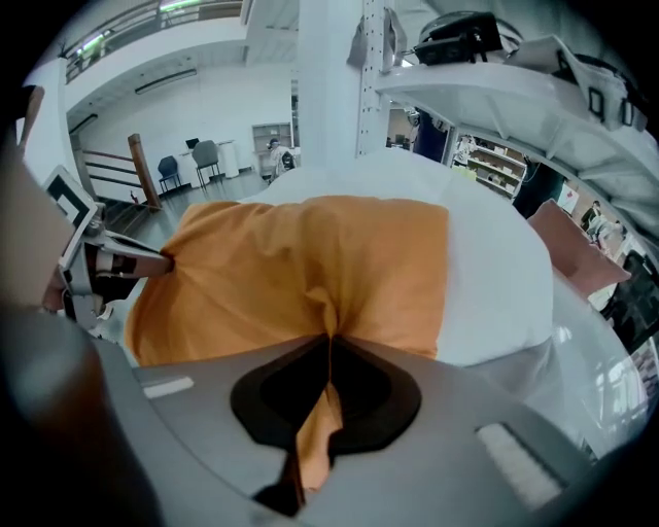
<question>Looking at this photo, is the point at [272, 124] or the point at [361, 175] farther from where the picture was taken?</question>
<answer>the point at [272, 124]</answer>
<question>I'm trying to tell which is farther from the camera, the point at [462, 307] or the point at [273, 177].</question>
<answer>the point at [273, 177]</answer>
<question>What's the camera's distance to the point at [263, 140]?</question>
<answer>284 centimeters</answer>
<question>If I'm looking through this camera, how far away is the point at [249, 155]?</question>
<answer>289 centimeters</answer>
